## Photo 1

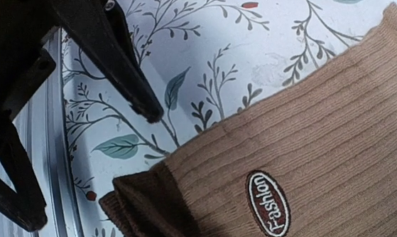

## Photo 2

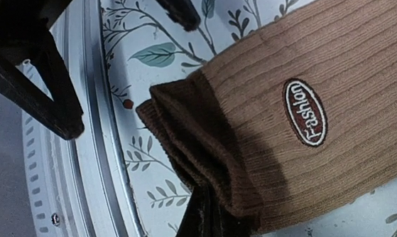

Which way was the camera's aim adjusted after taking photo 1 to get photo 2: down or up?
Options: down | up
down

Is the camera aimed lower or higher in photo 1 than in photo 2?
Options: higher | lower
higher

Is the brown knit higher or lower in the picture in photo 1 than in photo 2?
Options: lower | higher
lower

